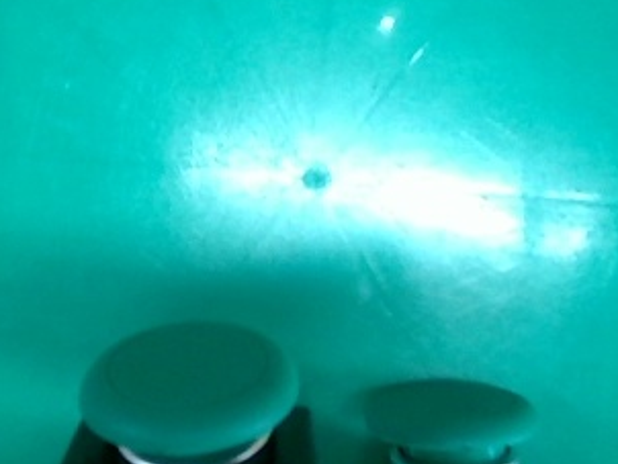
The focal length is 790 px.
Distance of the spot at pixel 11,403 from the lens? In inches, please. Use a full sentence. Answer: From the lens, the spot at pixel 11,403 is about 8.3 inches away.
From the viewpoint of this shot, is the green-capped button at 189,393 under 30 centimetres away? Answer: Yep.
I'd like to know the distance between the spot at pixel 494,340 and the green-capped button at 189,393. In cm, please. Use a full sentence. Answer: The distance separating the spot at pixel 494,340 and the green-capped button at 189,393 is roughly 9.2 centimetres.
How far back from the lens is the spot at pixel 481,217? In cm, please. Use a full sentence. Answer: Relative to the camera, the spot at pixel 481,217 sits at a depth of 20.8 centimetres.
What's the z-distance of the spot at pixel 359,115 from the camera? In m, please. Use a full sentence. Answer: The spot at pixel 359,115 is at a depth of 0.208 metres.
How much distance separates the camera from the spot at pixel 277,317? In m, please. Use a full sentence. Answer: The depth of the spot at pixel 277,317 is 0.208 metres.
